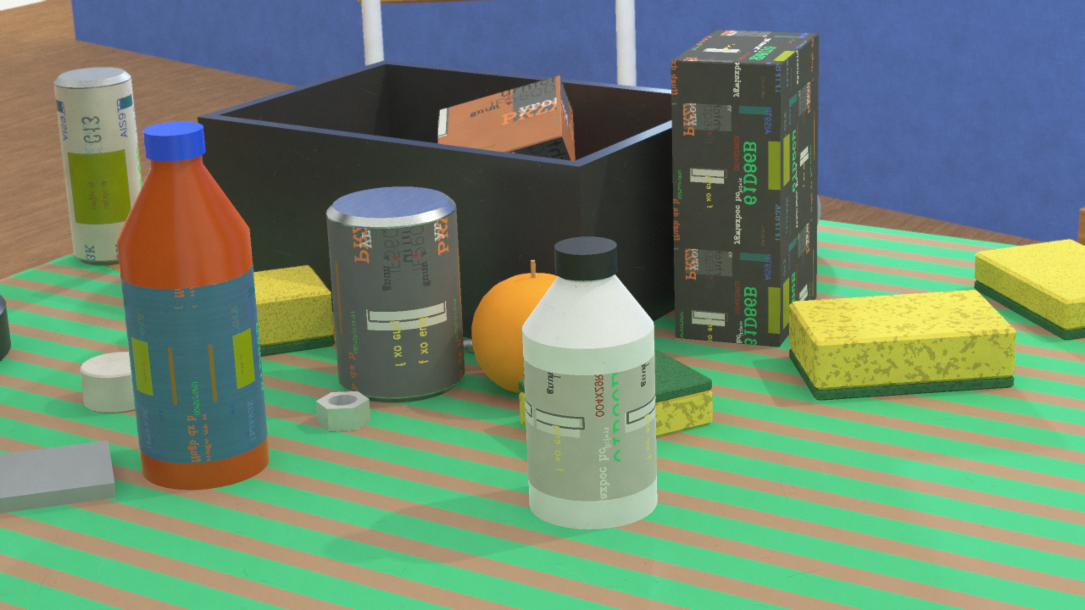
> Which object has the greater depth, the can near <396, 293> or the bottle near <590, 395>?
the can
> What distance is the surface at <714, 130> from the camera at in cm?
116.1 centimeters
> Camera distance of the surface at <671, 367> in cm?
108.9 centimeters
> Along the viewing direction, how far away is the surface at <1076, 112> in cm?
373.1 centimeters
> Looking at this photo, is the surface at <174, 346> or the surface at <273, 252> farther from where the picture was taken?
the surface at <273, 252>
> Tell me the distance from the viewpoint to the surface at <274, 436>. Give it in cm.
108.3 centimeters
> What's the distance from my viewpoint to the surface at <982, 454> in cm?
102.4 centimeters
> How far is the can near <396, 293> from the bottle near <590, 395> in cm?
20.3 centimeters
